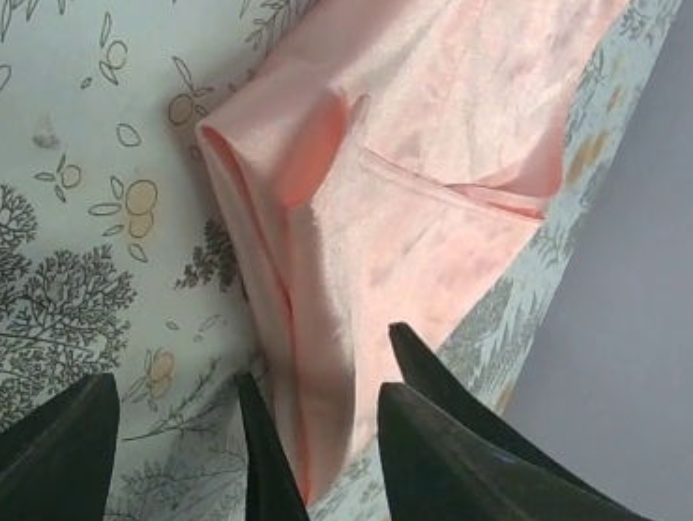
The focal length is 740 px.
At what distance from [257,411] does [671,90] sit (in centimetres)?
55.1

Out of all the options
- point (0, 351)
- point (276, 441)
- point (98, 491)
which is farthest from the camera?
point (276, 441)

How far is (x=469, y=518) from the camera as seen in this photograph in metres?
0.088

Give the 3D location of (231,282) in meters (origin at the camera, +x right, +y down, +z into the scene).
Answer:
(-0.037, 0.007, 0.232)

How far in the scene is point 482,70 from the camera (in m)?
0.333

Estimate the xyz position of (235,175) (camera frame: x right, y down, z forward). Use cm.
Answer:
(-2.8, -2.1, 18.6)

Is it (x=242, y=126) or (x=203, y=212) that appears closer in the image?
(x=242, y=126)

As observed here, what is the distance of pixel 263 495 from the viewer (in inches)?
8.50

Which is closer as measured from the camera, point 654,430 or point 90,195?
point 90,195

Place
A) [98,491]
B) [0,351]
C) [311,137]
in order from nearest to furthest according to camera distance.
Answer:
[98,491] < [0,351] < [311,137]

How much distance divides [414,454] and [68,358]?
0.104 meters

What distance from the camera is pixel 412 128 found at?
29.5 cm

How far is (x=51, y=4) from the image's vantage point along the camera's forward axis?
0.140m

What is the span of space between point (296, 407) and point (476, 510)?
19.0 centimetres

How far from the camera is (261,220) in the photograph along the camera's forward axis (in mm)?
196

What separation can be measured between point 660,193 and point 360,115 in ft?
1.757

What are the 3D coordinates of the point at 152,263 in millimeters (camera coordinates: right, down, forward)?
(-53, 1, 196)

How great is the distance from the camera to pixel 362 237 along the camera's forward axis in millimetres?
290

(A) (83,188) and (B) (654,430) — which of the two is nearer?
(A) (83,188)

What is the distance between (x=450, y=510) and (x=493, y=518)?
0.017 metres

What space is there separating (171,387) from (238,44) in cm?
10.6

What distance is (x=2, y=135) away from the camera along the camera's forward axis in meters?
0.141

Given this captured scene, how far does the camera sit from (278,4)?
0.200 m
